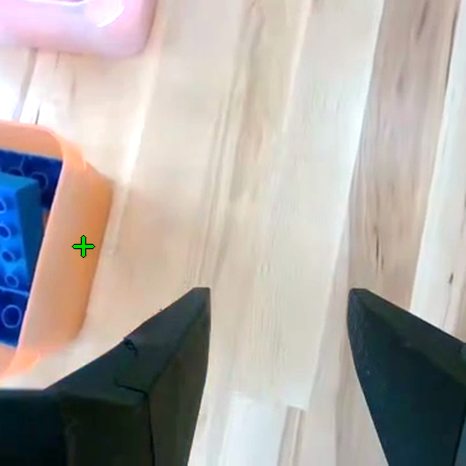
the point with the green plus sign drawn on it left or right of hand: left
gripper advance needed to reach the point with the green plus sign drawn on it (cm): 12.7
